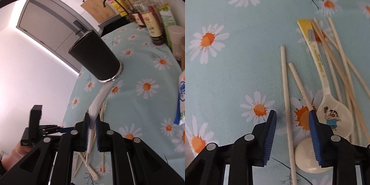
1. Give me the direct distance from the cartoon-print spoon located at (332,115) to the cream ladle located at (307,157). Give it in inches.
approximately 2 in
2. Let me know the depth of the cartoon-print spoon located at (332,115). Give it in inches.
approximately 5 in
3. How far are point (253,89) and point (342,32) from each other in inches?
approximately 6 in
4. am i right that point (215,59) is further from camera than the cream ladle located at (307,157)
yes
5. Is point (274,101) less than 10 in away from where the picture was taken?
yes
